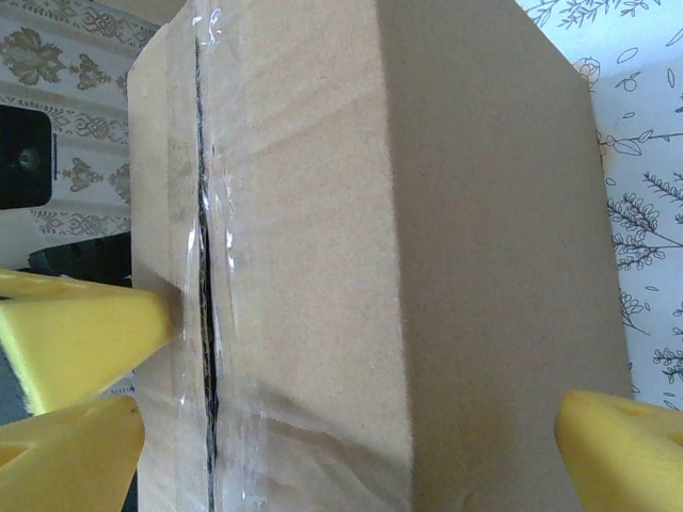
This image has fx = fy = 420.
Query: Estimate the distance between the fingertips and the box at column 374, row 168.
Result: about 55 millimeters
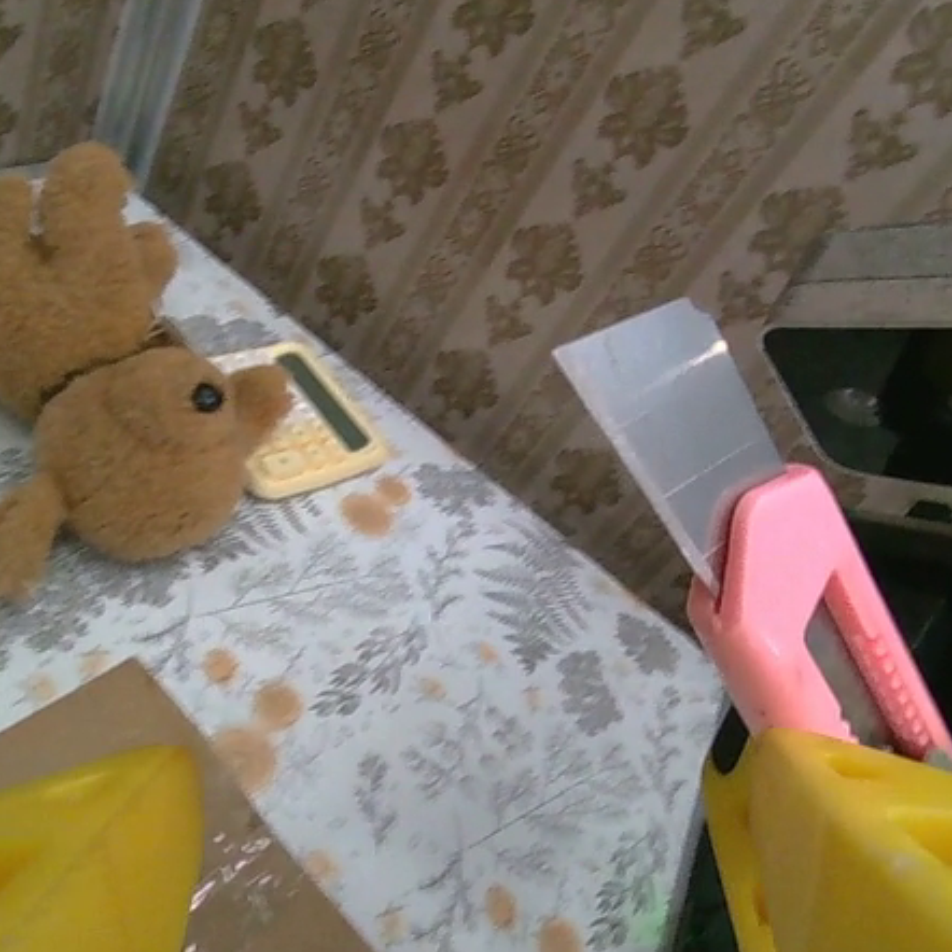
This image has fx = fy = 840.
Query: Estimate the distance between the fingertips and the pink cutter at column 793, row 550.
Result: about 45 millimeters
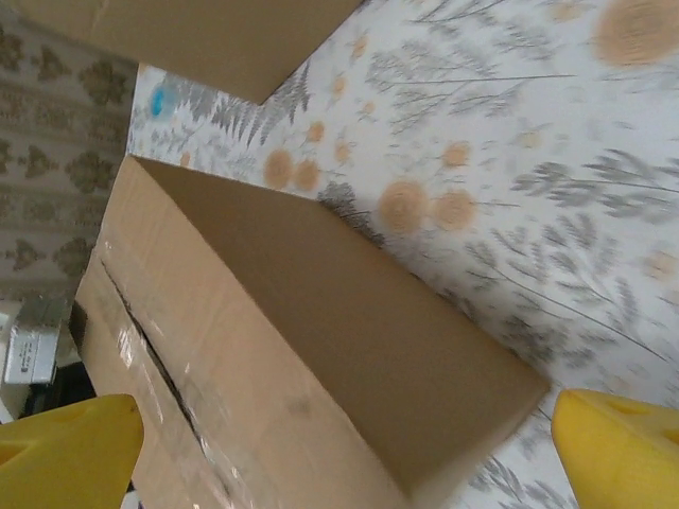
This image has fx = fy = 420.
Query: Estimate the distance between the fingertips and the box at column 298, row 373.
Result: about 53 millimeters
